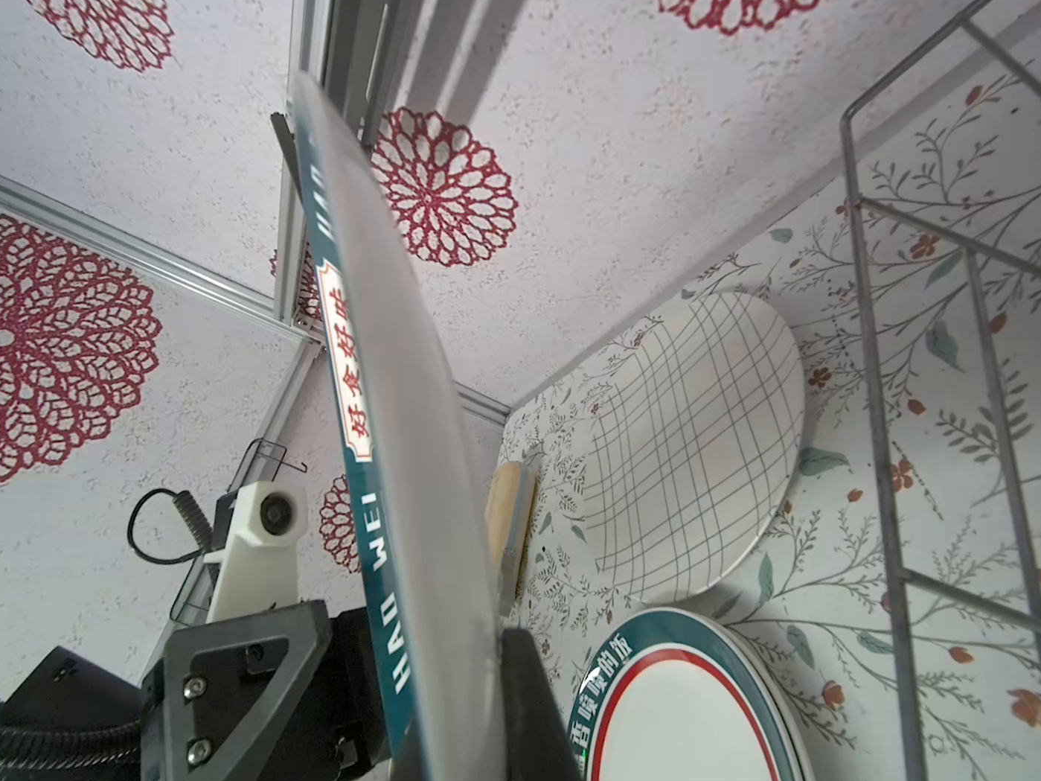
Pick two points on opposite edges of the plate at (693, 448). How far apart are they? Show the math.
Physical size ~ 25.3 cm
Opposite edges: (641, 600), (741, 294)
Apparent size = sqrt((741 - 641)**2 + (600 - 294)**2) = 322 px
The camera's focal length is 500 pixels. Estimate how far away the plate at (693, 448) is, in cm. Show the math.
Depth = focal length * physical size / apparent size = 500 * 25.3 / 322 = 39.3 cm
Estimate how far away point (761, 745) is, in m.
0.263
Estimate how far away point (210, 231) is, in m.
0.735
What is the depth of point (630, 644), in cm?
37.5
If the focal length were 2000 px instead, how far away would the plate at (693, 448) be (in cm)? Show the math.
Depth = focal length * physical size / apparent size = 2000 * 25.3 / 322 = 157.1 cm
